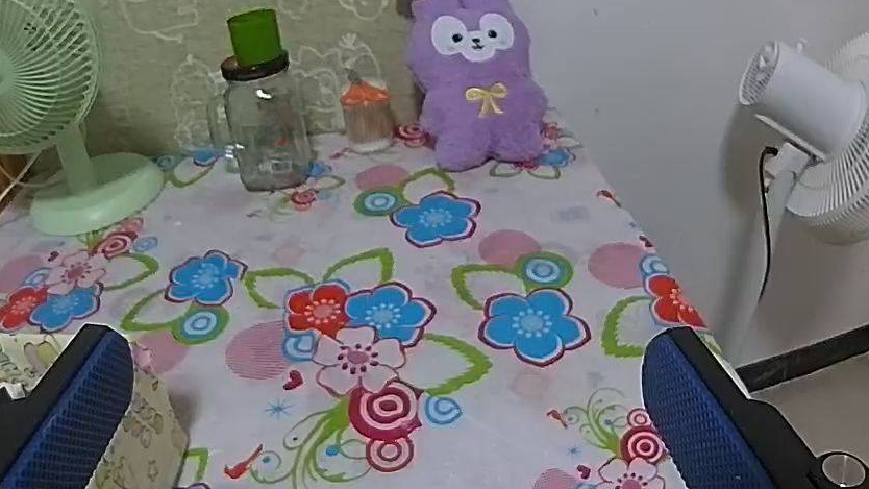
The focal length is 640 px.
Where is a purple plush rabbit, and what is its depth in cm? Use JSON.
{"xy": [469, 47], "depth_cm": 66.7}
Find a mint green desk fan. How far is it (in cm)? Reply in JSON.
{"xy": [0, 28], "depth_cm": 50.0}
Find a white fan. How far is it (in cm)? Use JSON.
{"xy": [862, 118], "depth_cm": 61.4}
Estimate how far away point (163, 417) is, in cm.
34.1
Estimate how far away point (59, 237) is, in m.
0.632
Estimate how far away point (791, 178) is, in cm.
69.8
